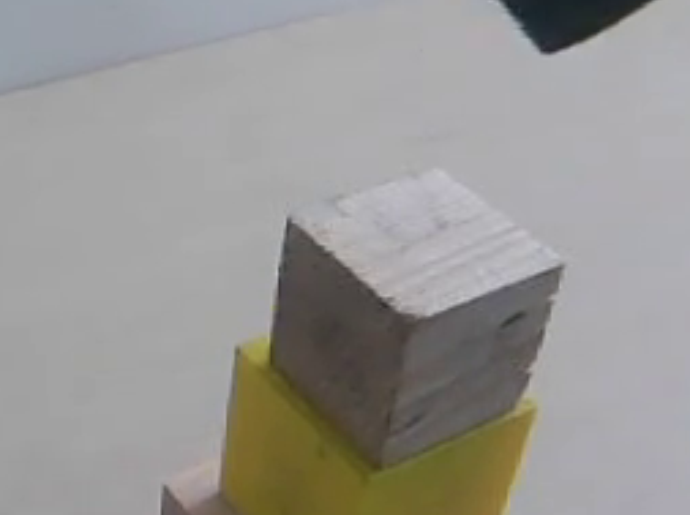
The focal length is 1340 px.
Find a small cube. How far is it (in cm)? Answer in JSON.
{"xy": [413, 292], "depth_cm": 31.1}
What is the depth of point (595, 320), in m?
0.61
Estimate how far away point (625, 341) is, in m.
0.60
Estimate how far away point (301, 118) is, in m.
0.73
